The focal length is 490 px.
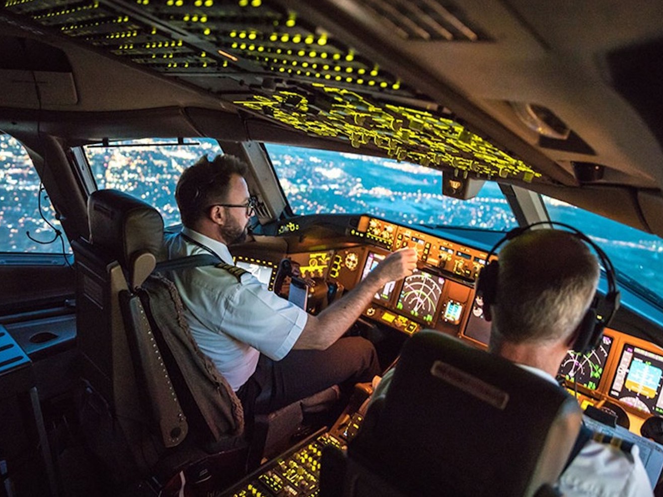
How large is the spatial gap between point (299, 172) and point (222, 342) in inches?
75.8

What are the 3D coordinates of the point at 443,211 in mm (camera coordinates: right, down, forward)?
(623, -209, 2716)

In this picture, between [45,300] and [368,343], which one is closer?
[368,343]

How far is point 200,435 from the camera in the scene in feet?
6.18

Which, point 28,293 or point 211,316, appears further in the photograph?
point 28,293

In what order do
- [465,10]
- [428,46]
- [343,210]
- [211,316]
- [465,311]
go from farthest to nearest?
[343,210], [465,311], [211,316], [428,46], [465,10]

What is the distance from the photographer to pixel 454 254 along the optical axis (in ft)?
8.39

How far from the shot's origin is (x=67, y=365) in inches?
117

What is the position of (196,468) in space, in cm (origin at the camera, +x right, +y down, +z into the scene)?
(-52, 85, 190)

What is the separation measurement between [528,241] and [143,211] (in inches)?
50.9

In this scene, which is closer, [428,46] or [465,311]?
[428,46]

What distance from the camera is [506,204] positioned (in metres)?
2.81

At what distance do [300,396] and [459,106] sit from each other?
168 cm

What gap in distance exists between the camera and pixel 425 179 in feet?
8.09

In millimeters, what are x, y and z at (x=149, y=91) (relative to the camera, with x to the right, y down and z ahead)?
(-991, -859, 2700)

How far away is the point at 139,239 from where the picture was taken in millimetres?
1719

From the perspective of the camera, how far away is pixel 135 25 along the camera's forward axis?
104cm

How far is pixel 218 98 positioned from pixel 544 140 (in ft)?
3.90

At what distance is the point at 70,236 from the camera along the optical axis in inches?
164

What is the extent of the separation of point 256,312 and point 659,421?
1451mm

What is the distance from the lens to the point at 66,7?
111 cm

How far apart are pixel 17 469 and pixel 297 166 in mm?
2388

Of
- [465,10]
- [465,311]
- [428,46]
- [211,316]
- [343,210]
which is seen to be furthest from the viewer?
[343,210]
